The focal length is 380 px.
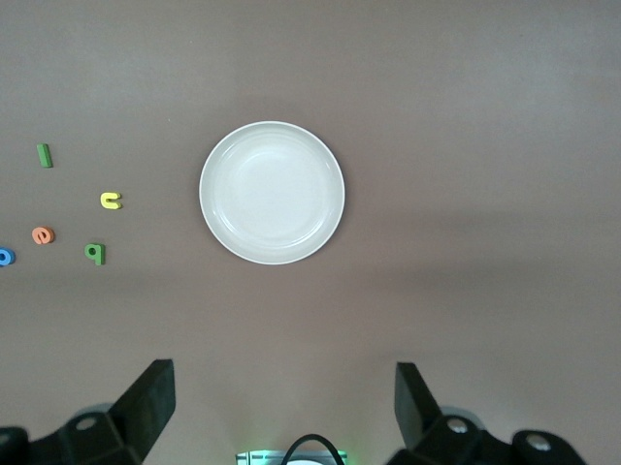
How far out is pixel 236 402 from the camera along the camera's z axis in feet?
2.06

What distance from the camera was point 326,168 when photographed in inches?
20.29

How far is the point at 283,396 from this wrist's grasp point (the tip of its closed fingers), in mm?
509

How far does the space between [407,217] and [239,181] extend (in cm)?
24.7

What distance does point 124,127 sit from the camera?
0.51 metres

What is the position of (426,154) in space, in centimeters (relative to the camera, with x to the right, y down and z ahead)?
(16.0, -11.2, 52.7)

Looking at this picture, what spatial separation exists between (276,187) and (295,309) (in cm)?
19.3

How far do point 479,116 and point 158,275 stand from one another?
518mm

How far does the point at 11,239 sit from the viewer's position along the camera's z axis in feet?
1.79

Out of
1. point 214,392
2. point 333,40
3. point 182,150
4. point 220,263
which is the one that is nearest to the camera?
point 333,40

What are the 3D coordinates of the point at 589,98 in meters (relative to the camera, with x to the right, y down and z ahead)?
(0.380, -0.187, 0.512)

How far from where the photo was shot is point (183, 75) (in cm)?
49.4

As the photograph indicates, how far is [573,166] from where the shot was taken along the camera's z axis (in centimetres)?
53.5

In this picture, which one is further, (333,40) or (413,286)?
(413,286)

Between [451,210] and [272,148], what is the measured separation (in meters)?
0.27

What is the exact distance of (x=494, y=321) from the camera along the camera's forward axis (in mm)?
595

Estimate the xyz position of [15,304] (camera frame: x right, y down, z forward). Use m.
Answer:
(-0.459, 0.109, 0.573)

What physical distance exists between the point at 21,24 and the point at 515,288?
2.551 ft

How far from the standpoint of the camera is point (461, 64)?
0.50 metres

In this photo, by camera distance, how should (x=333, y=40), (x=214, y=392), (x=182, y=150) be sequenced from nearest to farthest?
(x=333, y=40) < (x=182, y=150) < (x=214, y=392)

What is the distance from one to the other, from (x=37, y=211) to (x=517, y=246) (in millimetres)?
710

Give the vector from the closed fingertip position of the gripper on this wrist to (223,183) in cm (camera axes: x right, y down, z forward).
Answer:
(-11.4, -13.0, 36.1)

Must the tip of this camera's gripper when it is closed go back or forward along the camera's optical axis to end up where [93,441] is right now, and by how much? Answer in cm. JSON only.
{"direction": "back", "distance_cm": 6.6}

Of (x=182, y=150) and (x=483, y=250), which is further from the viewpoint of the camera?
(x=483, y=250)

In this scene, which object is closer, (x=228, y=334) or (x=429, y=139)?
(x=429, y=139)

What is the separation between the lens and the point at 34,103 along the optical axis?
1.637ft

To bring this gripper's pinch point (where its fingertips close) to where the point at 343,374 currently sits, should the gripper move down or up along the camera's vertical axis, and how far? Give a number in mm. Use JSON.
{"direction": "down", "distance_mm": 171}
